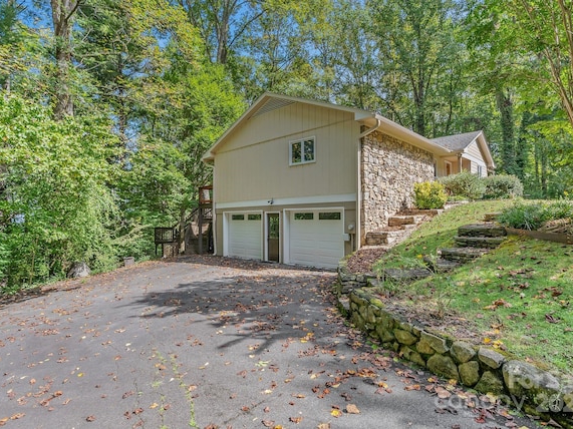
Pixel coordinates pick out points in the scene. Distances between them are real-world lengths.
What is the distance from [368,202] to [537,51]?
4.95 m

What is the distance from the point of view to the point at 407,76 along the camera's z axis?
22522 millimetres

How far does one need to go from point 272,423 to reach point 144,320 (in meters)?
3.75

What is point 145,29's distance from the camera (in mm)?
12264

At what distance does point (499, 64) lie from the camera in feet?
21.5

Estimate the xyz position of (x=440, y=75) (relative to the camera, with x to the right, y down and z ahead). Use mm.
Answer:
(11250, -10161, 22128)

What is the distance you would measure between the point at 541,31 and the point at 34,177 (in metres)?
12.3

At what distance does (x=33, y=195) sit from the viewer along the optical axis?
856 cm

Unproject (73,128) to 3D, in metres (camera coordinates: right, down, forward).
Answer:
(-6.19, -2.50, 8.97)

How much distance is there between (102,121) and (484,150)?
21.1 metres

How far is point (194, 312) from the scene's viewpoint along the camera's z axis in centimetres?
560

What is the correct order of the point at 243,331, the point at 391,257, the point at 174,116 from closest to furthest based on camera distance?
1. the point at 243,331
2. the point at 391,257
3. the point at 174,116

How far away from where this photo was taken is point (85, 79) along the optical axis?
11.5 metres

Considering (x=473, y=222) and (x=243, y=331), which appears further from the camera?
(x=473, y=222)

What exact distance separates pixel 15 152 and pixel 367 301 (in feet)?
25.4

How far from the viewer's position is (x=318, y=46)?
22.5 m

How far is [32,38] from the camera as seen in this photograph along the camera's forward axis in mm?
10117

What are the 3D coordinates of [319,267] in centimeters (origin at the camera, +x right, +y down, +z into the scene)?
(109, 173, 998)

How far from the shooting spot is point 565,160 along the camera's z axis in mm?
6023

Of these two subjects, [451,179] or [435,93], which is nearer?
[451,179]

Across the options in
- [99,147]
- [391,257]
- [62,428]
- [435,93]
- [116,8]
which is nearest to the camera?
[62,428]

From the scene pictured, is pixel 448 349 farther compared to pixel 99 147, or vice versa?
pixel 99 147

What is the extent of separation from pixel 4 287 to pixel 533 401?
12.4 metres
